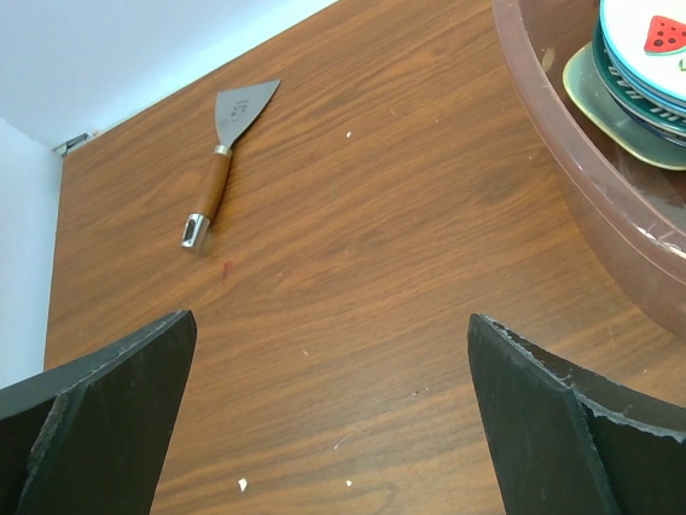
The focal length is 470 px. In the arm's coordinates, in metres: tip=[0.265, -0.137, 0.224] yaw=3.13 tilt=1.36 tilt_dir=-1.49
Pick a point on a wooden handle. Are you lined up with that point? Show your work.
Wooden handle: pixel (215, 179)
Going straight down, the gripper lands at: (460, 418)
Gap right in the image ≈ -0.222 m
Gap up in the image ≈ 0.242 m
Image right, in the arm's axes = (cos(yaw), sin(yaw)) = (cos(3.13), sin(3.13)) = (-1.000, 0.012)
Image up, in the arm's axes = (-sin(yaw), cos(yaw)) = (-0.012, -1.000)
Move = gap right * image right + gap up * image up = -0.222 * (-1.000, 0.012) + 0.242 * (-0.012, -1.000) = (0.219, -0.245) m
Target = tip + move = (0.265, -0.137) + (0.219, -0.245) = (0.484, -0.382) m
Distance to move = sqrt(0.219^2 + (-0.245)^2) = 0.329 m
Lined up (within 0.02 m)? 0.329 >= 0.02, so no
